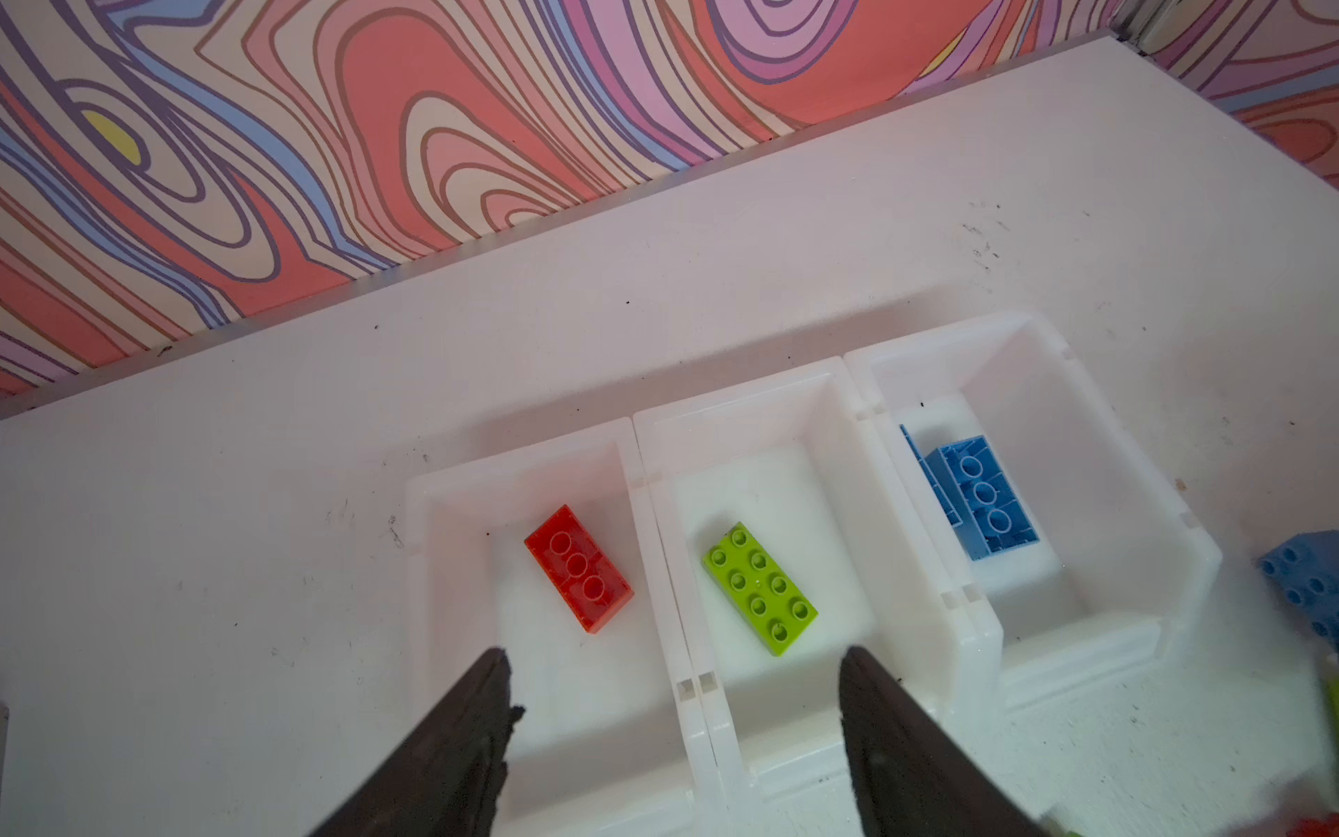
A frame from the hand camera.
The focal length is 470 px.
Determine whether the lime green lego is wider than 2 in.
no
How do the small open-topped white plastic bin at (797, 451) and the lime green lego compare, which is closer to the camera?
the lime green lego
Now find how far the small open-topped white plastic bin at (797, 451) is from the red rectangular plastic brick at (588, 579).
6 in
